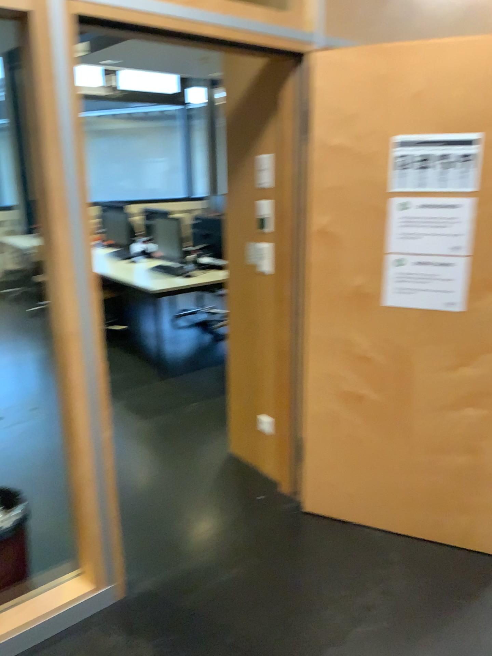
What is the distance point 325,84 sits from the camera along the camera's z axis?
2074 millimetres

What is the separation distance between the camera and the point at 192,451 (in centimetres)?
318

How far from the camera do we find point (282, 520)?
254 cm

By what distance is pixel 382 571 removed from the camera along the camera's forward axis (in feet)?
7.27

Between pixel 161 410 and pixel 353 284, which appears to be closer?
pixel 353 284

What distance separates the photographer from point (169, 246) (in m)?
4.52

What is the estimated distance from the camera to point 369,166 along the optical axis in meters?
2.09

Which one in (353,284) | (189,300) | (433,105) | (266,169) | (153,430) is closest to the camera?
(433,105)

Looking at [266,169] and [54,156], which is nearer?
[54,156]

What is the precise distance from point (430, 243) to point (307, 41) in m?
0.91

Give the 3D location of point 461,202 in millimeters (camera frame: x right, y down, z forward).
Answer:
(792, -434, 1999)

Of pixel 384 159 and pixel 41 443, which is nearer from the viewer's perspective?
pixel 384 159

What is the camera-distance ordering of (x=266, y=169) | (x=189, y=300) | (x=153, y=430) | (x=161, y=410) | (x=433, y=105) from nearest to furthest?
1. (x=433, y=105)
2. (x=266, y=169)
3. (x=153, y=430)
4. (x=161, y=410)
5. (x=189, y=300)

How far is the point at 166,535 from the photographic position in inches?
96.0

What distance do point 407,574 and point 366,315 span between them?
106 cm

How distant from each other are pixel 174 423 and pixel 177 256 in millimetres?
1591

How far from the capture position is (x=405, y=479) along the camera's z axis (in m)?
2.37

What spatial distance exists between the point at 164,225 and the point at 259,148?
2.19m

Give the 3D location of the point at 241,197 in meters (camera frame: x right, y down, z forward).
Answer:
(-0.02, -0.59, 2.61)

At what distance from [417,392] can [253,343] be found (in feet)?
2.80

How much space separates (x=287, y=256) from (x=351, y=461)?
0.96 metres

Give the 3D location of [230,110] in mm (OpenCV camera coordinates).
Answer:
(-68, -997, 2584)

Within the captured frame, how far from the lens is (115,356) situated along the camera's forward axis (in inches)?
189
